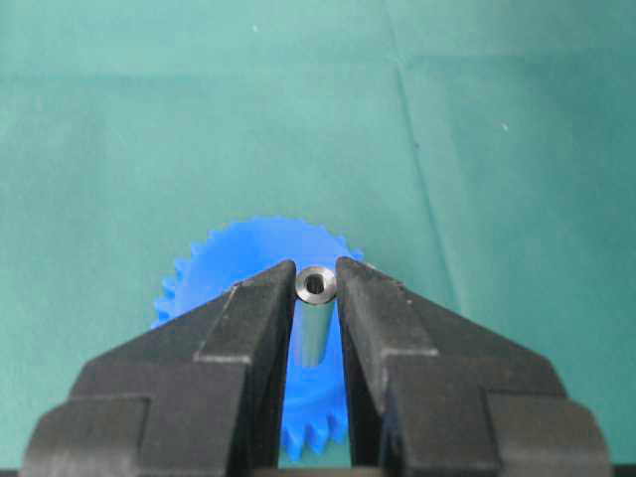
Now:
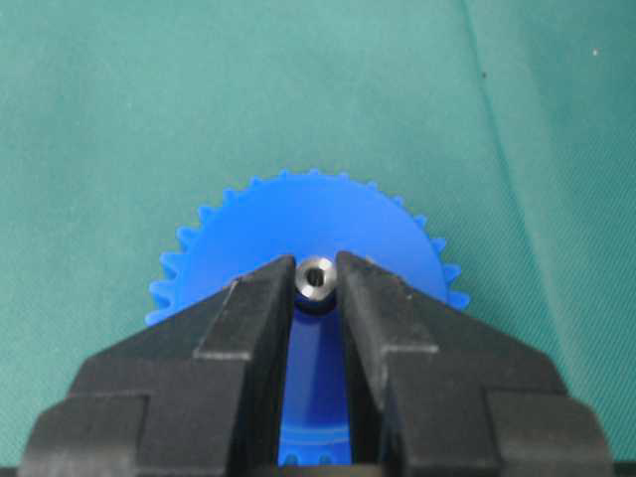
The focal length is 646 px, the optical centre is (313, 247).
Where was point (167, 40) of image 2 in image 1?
[168, 118]
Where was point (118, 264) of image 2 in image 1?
[128, 292]
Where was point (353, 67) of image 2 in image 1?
[314, 139]
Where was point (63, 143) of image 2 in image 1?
[85, 199]
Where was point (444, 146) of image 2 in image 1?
[384, 201]
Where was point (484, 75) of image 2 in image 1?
[417, 146]
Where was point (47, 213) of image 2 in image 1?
[72, 252]
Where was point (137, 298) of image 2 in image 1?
[142, 318]
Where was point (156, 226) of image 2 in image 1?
[158, 262]
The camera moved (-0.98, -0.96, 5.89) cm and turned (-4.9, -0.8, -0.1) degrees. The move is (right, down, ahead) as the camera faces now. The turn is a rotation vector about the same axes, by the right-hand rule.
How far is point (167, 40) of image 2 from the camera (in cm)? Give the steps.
Same point in image 1: (168, 118)
Lens distortion: small
With the camera's turn undone = (168, 118) rotated by (4.9, 0.8, 0.1) degrees = (175, 60)
Shift in y = 60 − 40 = 20 px
Pixels from centre = 60 − 247 = -187 px
Depth = (focal length × move down − pixels from centre × move ahead) / shift = (646 × (-0.96) − (-187) × 5.89) / 20 = (-620.16 − (-1101.43)) / 20 = 481.27 / 20 = 24.1 cm
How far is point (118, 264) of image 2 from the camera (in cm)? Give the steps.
Same point in image 1: (128, 292)
Lens distortion: small
With the camera's turn undone = (128, 292) rotated by (4.9, 0.8, 0.1) degrees = (138, 236)
Shift in y = 236 − 264 = -28 px
Pixels from centre = 236 − 247 = -11 px
Depth = (focal length × move down − pixels from centre × move ahead) / shift = (646 × (-0.96) − (-11) × 5.89) / (-28) = (-620.16 − (-64.79)) / (-28) = -555.37 / (-28) = 19.8 cm
